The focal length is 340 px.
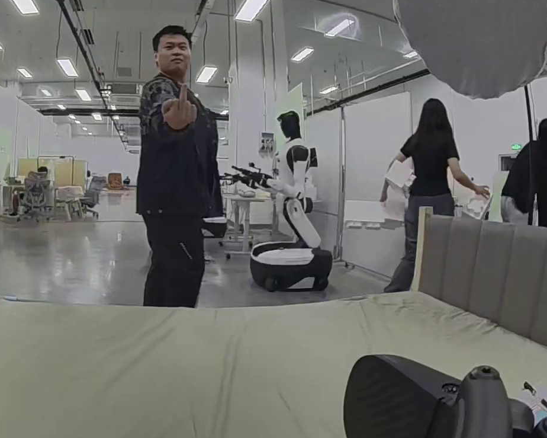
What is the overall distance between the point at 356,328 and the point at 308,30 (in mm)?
8132

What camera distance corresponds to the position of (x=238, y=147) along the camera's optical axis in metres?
6.511

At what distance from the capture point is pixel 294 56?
8.213m

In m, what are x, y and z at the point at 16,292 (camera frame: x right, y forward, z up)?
(-1.990, 2.092, -0.650)

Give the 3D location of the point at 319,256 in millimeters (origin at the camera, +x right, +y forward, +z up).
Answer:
(418, 3031, -334)

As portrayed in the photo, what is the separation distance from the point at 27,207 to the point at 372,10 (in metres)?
9.403

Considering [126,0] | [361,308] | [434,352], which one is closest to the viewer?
[434,352]

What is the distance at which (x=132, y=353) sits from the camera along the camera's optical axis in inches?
31.04

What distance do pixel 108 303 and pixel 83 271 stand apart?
989mm

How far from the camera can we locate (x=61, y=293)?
7.482 feet

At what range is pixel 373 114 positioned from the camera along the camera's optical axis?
132.37 inches

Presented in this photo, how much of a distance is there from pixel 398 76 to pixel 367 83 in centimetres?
96.7

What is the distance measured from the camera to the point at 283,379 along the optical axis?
776 millimetres

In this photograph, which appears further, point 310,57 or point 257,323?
point 310,57

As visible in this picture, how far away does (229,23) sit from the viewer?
21.351 feet

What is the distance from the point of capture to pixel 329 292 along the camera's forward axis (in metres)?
3.055

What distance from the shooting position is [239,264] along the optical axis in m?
3.895

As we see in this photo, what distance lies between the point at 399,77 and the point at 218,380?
32.894ft

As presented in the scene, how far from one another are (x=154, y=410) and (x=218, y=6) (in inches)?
307.89

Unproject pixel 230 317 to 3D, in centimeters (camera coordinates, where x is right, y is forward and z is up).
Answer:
(-13.6, 114.6, -34.3)

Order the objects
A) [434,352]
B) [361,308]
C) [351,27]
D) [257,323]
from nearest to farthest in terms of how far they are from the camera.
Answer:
[434,352] → [257,323] → [361,308] → [351,27]

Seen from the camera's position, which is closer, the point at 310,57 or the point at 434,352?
the point at 434,352

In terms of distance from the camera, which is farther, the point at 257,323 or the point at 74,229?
the point at 74,229
